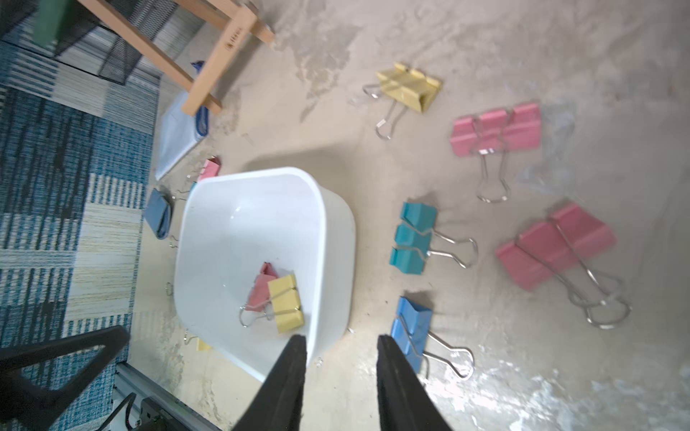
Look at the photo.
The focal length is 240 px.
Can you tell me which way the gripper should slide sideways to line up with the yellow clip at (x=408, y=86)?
Right.

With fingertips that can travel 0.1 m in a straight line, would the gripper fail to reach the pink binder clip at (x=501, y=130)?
Yes.

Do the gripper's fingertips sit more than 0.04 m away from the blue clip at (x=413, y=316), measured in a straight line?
Yes.

